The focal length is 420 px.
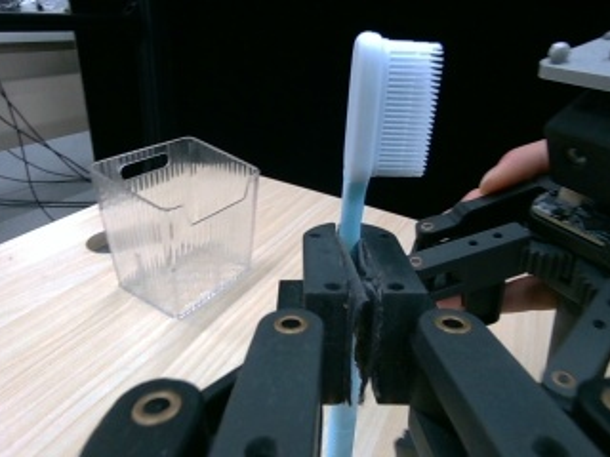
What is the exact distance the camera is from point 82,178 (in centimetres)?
202.0

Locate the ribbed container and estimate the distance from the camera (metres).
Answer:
[180, 223], 0.301 metres

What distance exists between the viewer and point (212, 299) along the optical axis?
0.368 m

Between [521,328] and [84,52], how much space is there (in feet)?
4.492

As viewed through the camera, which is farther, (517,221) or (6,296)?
(6,296)

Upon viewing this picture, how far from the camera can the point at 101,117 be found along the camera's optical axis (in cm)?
136.3

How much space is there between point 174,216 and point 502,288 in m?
0.214

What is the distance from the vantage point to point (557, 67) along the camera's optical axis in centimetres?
14.4

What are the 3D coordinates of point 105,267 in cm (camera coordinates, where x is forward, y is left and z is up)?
(40.0, 19.2, -3.8)

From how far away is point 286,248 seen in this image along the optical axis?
0.453 metres

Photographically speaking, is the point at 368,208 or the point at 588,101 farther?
the point at 368,208

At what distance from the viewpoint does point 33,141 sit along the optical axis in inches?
58.58

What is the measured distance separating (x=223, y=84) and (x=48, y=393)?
3.238ft

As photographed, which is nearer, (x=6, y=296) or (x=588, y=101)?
(x=588, y=101)

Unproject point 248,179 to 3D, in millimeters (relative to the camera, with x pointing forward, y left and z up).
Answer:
(360, 49, 42)

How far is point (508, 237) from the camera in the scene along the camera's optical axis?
16.2 centimetres

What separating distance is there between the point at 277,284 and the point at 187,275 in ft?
0.313

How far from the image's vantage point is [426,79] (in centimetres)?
8.7
